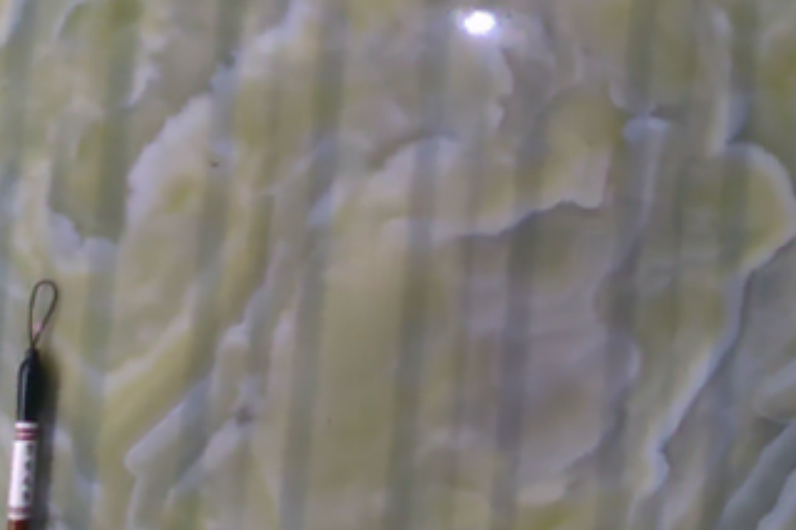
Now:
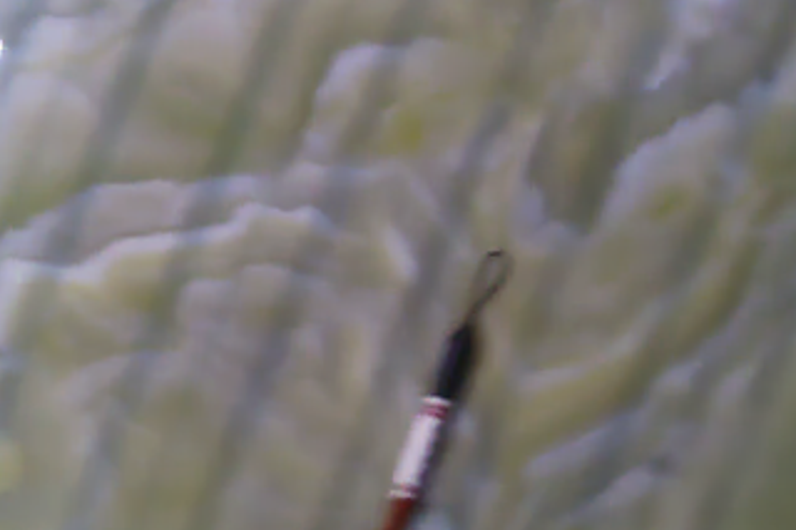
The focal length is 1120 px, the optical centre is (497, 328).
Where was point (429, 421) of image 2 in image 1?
[19, 446]
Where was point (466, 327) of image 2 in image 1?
[34, 353]
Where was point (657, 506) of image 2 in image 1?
[249, 452]
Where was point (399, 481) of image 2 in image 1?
[11, 506]
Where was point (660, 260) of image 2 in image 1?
[185, 243]
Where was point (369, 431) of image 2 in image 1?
out of view
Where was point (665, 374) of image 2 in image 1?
[220, 338]
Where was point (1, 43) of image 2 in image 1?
out of view
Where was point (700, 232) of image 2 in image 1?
[212, 209]
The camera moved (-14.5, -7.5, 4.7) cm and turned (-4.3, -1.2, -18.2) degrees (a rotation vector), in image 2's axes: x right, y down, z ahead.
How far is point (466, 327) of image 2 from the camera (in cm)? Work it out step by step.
In image 1: (34, 353)
Lens distortion: small
Without the rotation = (34, 353) rotated by (4.3, 1.2, 18.2) degrees = (87, 128)
Parallax in x = 87 - 466 = -379 px
Pixels from centre = 87 - 497 = -410 px
Depth = (focal length * move right - pixels from centre * move ahead) / parallax = (1120 * (-14.5) - (-410) * 4.7) / (-379) = (-16240 - (-1927)) / (-379) = -14313 / (-379) = 37.8 cm
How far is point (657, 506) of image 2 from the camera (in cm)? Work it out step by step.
In image 1: (249, 452)
Lens distortion: small
Without the rotation = (249, 452) rotated by (4.3, 1.2, 18.2) degrees = (261, 289)
Parallax in x = 261 - 657 = -396 px
Pixels from centre = 261 - 497 = -236 px
Depth = (focal length * move right - pixels from centre * move ahead) / parallax = (1120 * (-14.5) - (-236) * 4.7) / (-396) = (-16240 - (-1109.2)) / (-396) = -15130.8 / (-396) = 38.2 cm
